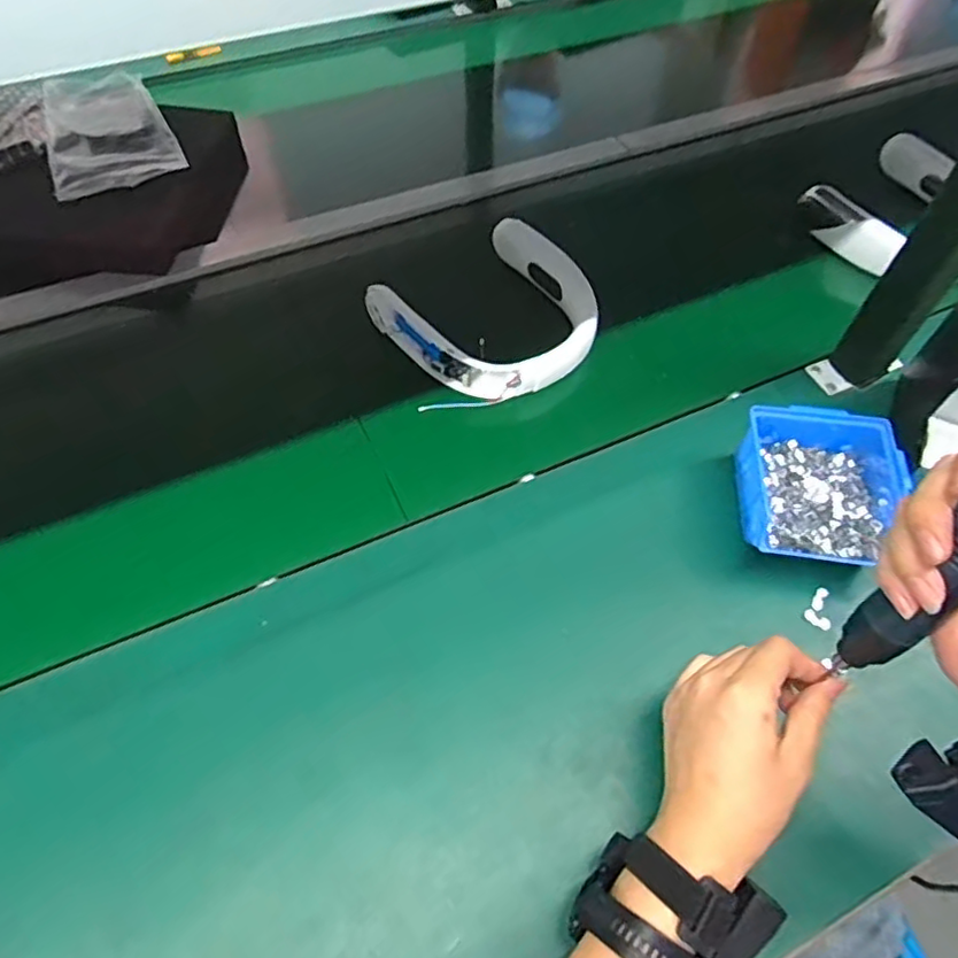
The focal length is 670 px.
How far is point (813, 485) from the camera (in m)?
0.546
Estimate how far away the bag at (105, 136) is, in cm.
82.6
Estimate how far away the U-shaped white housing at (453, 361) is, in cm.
70.5
